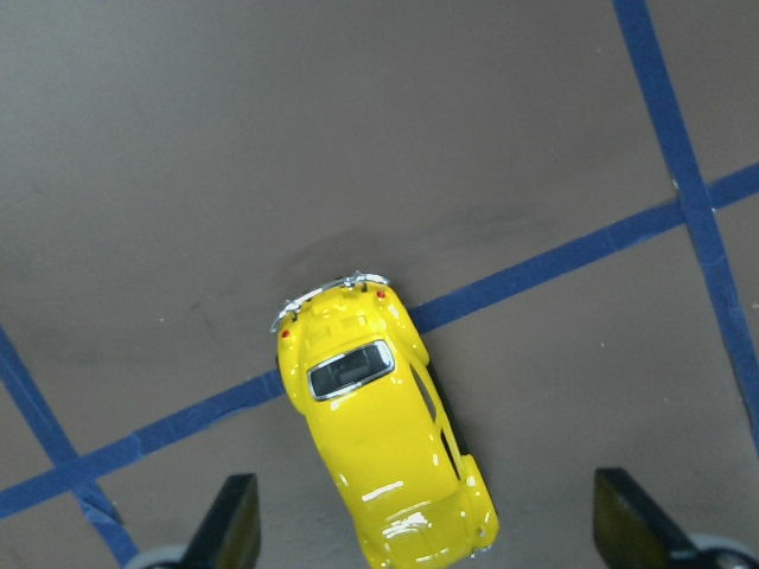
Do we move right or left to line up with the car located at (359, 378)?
Left
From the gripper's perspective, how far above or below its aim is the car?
Up: 3.0 cm
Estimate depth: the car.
16.6 cm
